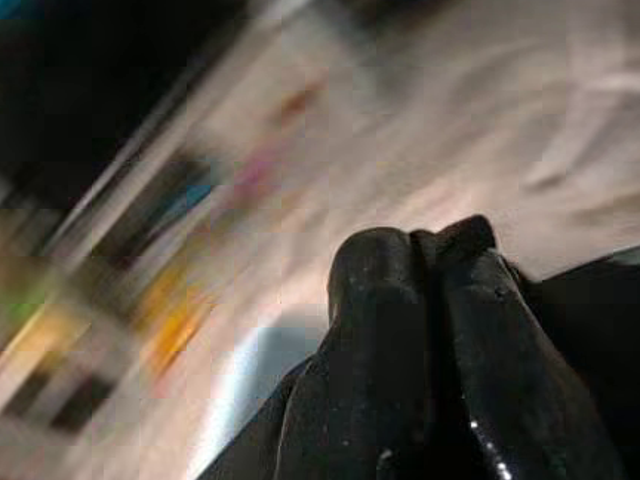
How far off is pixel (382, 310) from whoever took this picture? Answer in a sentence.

The depth of pixel (382, 310) is 6.9 centimeters.

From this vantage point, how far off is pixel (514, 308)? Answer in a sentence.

From the lens, pixel (514, 308) is about 6.9 centimeters away.

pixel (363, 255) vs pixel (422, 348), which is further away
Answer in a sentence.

Between pixel (363, 255) and pixel (422, 348), the object deeper in the scene is pixel (363, 255).

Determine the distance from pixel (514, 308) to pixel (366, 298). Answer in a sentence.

The straight-line distance between pixel (514, 308) and pixel (366, 298) is 1.8 centimeters.

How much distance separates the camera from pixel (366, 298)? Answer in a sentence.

Pixel (366, 298) has a depth from the camera of 7.2 centimeters.

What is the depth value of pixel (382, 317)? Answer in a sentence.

Seen from the camera, pixel (382, 317) lies at a depth of 6.7 centimeters.

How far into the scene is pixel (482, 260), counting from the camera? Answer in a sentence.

Looking through the camera, pixel (482, 260) is about 8.3 centimeters away.

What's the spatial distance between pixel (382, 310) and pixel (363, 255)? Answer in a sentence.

The segment joining pixel (382, 310) and pixel (363, 255) has a length of 1.9 centimeters.

